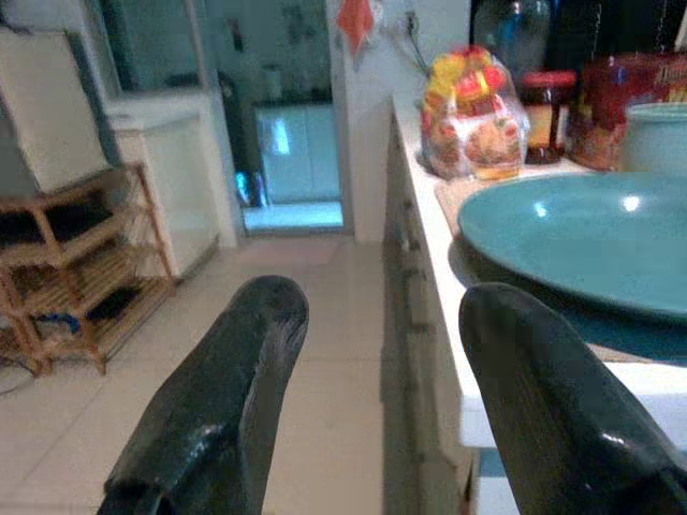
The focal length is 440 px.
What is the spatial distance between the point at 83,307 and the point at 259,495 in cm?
145.0

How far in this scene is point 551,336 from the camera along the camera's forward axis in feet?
0.239

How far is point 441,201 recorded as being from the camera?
1.432 feet

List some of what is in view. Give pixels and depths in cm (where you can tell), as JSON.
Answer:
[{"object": "wooden shelf rack", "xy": [75, 268]}, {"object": "bagged snack", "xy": [472, 117], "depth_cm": 49.7}, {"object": "dark jar", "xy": [547, 107], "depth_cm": 52.4}]

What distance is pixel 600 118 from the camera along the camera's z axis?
1.616 feet

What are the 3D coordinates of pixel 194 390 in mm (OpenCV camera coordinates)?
(-22, 19, 63)

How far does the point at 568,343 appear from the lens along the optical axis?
0.071m

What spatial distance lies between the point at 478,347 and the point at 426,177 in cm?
45.1

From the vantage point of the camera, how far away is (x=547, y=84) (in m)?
0.522

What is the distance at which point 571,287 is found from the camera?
21.0 cm

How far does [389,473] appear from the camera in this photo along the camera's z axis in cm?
100.1

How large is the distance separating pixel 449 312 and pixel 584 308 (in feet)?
0.225

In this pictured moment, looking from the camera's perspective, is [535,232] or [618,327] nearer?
[618,327]

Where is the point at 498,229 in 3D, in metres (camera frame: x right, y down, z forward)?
(0.111, -0.021, 0.322)

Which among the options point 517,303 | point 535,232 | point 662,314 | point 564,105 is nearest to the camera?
point 517,303

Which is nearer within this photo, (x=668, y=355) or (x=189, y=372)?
(x=189, y=372)

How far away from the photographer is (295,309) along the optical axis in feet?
0.303

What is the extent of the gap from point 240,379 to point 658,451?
0.056m
